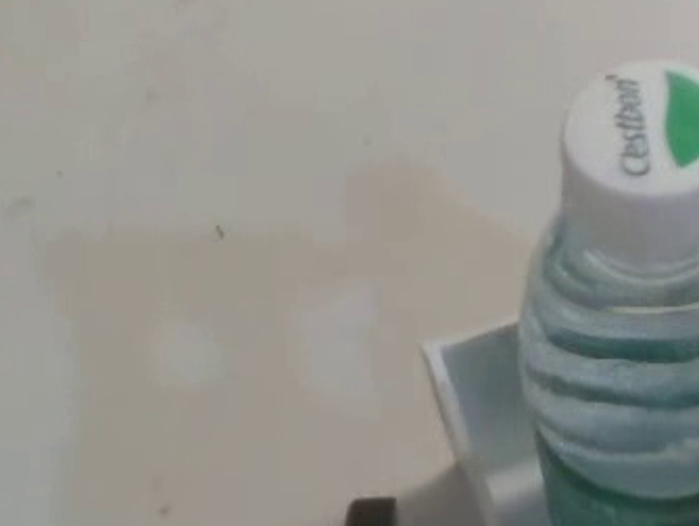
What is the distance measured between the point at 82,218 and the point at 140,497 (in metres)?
0.122

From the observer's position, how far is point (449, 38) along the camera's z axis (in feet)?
1.640

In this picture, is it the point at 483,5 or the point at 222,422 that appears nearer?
the point at 222,422

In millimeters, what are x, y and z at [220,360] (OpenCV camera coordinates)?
(-44, 33, 434)

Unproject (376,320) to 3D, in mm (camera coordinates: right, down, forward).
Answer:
(9, 20, 431)

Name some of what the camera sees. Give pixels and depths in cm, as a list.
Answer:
- far-corner bottle (656, 374): 25.1 cm

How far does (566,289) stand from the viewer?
250 mm

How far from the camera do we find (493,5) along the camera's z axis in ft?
1.659

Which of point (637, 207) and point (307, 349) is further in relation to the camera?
point (307, 349)

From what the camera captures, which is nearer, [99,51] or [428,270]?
[428,270]

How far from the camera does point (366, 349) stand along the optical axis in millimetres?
425

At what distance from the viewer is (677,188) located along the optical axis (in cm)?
21.9

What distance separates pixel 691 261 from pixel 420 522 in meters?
0.175

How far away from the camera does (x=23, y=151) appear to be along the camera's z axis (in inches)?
20.01

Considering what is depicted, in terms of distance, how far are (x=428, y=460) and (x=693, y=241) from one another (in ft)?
0.601

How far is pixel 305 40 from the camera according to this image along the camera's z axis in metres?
0.514

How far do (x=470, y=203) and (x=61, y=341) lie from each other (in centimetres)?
15.2

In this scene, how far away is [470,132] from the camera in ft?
1.545
